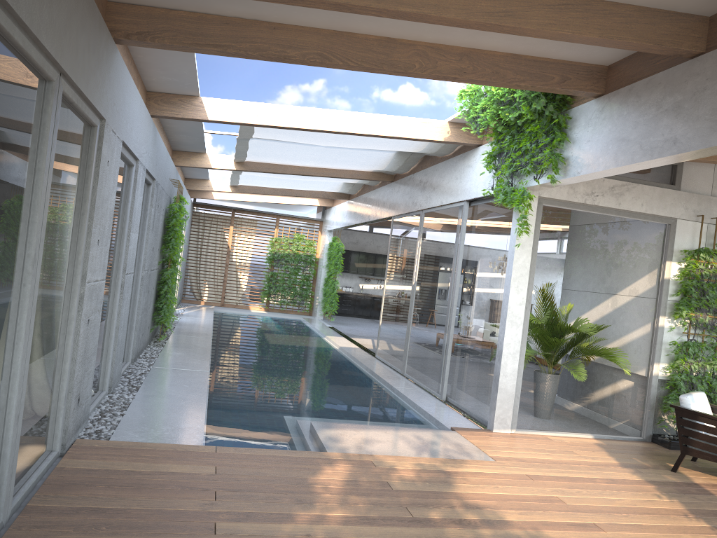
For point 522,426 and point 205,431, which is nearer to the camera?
point 205,431

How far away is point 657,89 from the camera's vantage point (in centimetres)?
483

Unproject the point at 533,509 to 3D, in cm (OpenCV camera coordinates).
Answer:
(128, 176, 456)

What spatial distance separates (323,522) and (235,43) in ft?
11.7

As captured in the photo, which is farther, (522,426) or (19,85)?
(522,426)

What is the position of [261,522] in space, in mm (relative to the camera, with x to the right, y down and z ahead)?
(-588, 1535, 3766)

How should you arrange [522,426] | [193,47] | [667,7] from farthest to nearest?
1. [522,426]
2. [193,47]
3. [667,7]

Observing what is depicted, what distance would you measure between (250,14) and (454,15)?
1671 mm

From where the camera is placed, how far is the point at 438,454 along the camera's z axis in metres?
5.73

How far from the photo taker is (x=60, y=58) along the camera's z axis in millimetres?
3257

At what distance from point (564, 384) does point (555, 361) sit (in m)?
0.29

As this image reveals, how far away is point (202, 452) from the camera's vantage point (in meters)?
4.95

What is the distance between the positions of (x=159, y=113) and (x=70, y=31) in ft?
13.0

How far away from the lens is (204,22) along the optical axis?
4783 millimetres

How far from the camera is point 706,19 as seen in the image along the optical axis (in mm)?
4403

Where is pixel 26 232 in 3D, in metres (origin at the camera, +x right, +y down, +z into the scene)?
(-1.75, -0.19, 3.28)

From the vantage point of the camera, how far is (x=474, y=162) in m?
8.27

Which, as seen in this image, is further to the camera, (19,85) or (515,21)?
(515,21)

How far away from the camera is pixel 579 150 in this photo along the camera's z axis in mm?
5811

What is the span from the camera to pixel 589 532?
4.24 meters

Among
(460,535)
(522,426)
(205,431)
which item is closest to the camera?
(460,535)

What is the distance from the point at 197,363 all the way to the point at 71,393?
14.2 feet

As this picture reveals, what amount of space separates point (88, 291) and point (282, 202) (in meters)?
13.8
